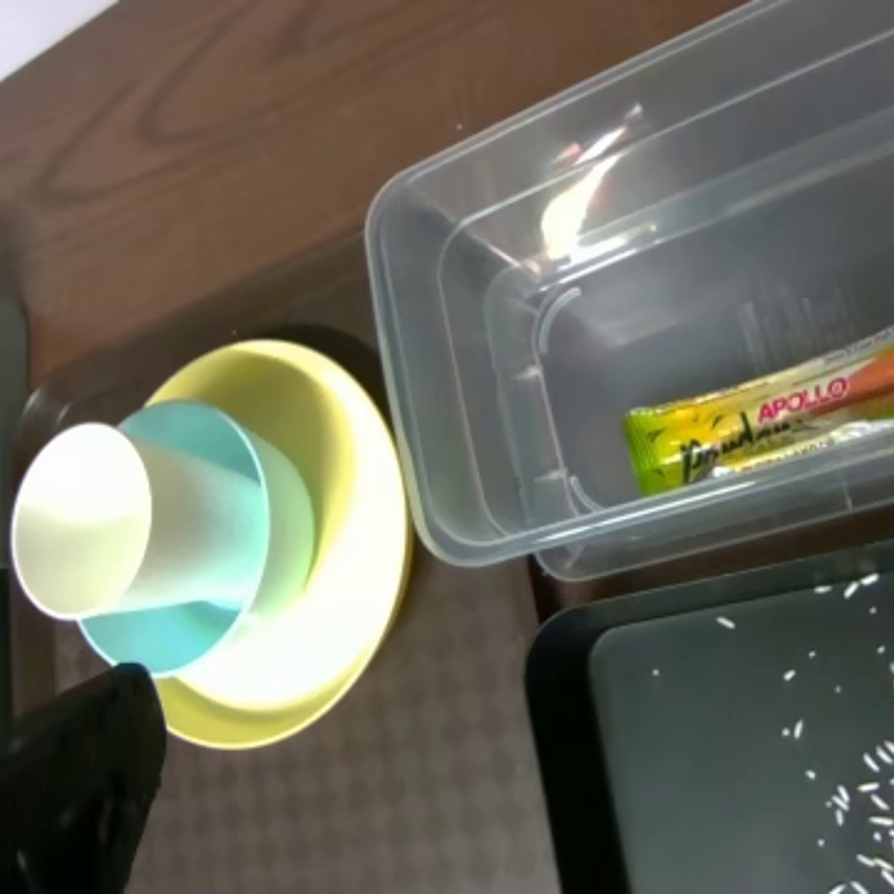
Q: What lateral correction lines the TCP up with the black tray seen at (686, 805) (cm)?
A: Right by 4.9 cm
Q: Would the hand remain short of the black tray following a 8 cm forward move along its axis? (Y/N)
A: Y
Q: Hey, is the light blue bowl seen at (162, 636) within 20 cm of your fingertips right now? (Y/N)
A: N
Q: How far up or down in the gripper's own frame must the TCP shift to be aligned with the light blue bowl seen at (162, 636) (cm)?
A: Down by 15.6 cm
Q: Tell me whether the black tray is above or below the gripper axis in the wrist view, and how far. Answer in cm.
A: Down by 17.1 cm
